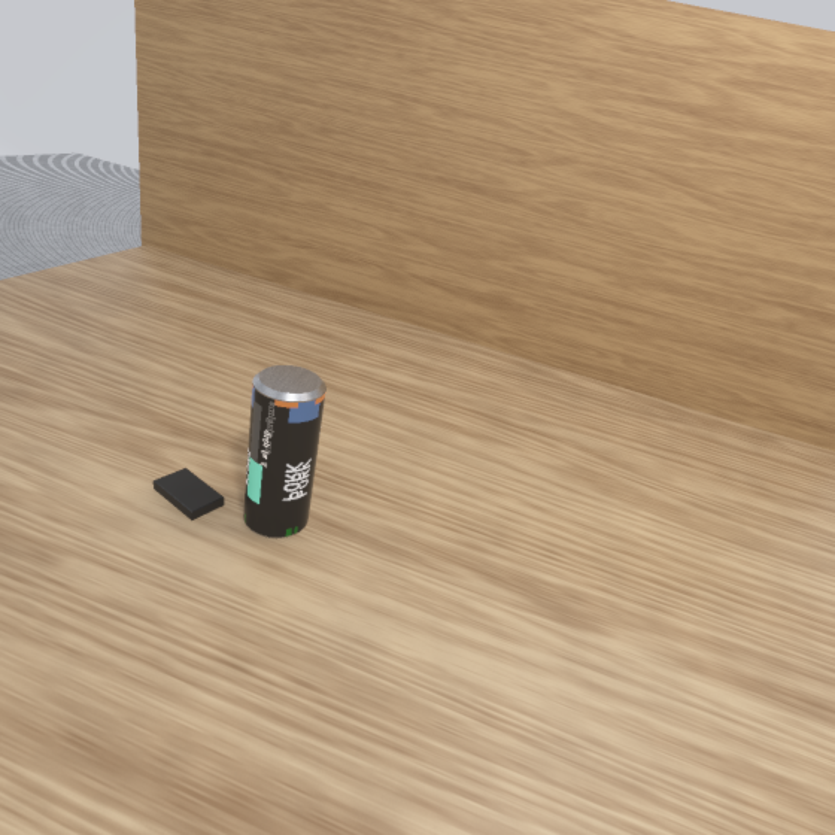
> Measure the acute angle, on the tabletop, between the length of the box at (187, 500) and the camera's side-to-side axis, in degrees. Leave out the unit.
37
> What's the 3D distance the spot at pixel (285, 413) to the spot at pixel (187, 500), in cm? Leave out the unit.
13
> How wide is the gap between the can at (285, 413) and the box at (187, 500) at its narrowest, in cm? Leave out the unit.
2
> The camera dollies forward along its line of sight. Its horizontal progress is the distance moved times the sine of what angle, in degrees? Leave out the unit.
61
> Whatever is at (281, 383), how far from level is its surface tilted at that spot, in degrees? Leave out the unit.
1
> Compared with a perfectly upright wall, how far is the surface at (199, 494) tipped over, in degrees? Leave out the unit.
90
